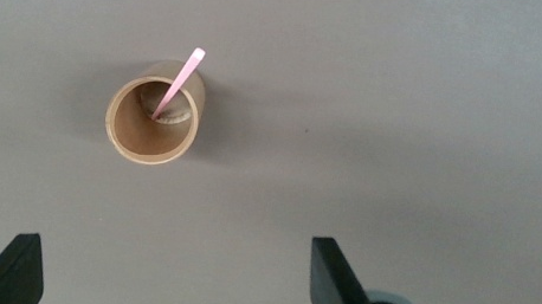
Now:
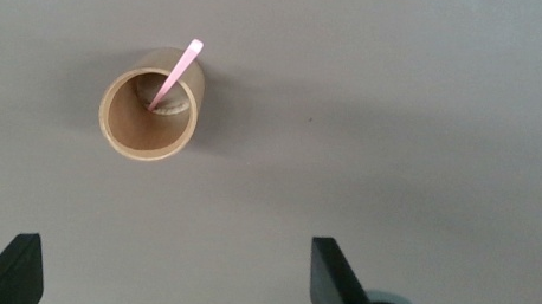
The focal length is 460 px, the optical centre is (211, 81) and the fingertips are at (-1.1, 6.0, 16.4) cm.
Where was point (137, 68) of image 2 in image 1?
[142, 76]
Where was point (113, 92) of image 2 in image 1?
[119, 99]
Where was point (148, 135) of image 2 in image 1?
[151, 141]
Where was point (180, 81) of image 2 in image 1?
[182, 89]
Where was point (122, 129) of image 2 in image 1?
[126, 134]
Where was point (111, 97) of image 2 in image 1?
[118, 104]
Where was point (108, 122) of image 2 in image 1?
[114, 127]
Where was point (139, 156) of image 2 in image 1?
[142, 160]
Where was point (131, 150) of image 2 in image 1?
[135, 155]
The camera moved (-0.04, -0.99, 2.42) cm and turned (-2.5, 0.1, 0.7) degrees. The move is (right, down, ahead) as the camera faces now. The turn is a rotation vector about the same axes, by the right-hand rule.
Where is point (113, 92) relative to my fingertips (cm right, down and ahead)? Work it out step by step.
Match in image 1: (119, 99)
Lens distortion: small
With the camera's turn undone = (119, 99) rotated by (2.5, -0.1, -0.7) degrees = (118, 80)
Shift in y = 80 - 92 = -12 px
Pixels from centre = 80 - 81 = -1 px
Depth = (focal length · move down - pixels from centre · move ahead) / shift = (460 · (-0.99) - (-1) · 2.42) / (-12) = (-455.4 - (-2.42)) / (-12) = -452.98 / (-12) = 37.7 cm
Right of the camera = (x - centre x) · depth / focal length = (113 - 211) · 37.7 / 460 = -8.0 cm
Down from the camera = (y - centre y) · depth / focal length = (92 - 81) · 37.7 / 460 = 0.9 cm
Offset = (right, down, depth) - fingertips = (-8.0, 0.9, 37.7) - (-1.1, 6.0, 16.4) = (-6.9, -5.1, 21.3) cm
Between the fingers? no
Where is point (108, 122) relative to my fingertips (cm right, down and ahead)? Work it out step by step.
Match in image 1: (114, 127)
Lens distortion: small
With the camera's turn undone = (114, 127) rotated by (2.5, -0.1, -0.7) degrees = (114, 108)
Shift in y = 108 - 122 = -14 px
Pixels from centre = 108 - 81 = 27 px
Depth = (focal length · move down - pixels from centre · move ahead) / shift = (460 · (-0.99) - 27 · 2.42) / (-14) = (-455.4 - 65.34) / (-14) = -520.74 / (-14) = 37.2 cm
Right of the camera = (x - centre x) · depth / focal length = (108 - 211) · 37.2 / 460 = -8.3 cm
Down from the camera = (y - centre y) · depth / focal length = (122 - 81) · 37.2 / 460 = 3.3 cm
Offset = (right, down, depth) - fingertips = (-8.3, 3.3, 37.2) - (-1.1, 6.0, 16.4) = (-7.2, -2.7, 20.8) cm
Between the fingers? no
